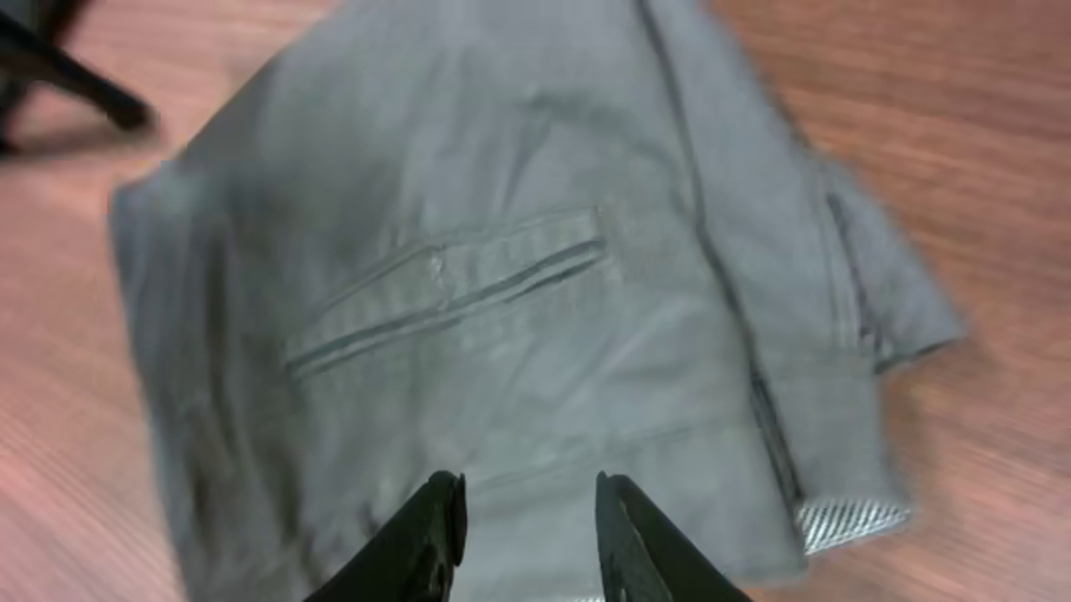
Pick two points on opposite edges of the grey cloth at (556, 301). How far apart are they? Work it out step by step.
True size ≈ 35.9 cm
Endpoints: (124, 301), (946, 301)
Apparent size = 946 − 124 = 822 px
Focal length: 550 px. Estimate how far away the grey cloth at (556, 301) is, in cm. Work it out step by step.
Distance = focal length × true size / apparent size = 550 × 35.9 / 822 = 24.0 cm
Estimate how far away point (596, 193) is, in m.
0.216
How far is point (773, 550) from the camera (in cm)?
17.3
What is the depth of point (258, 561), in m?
0.232
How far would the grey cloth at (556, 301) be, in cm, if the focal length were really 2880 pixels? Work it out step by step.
Distance = focal length × true size / apparent size = 2880 × 35.9 / 822 = 125.8 cm
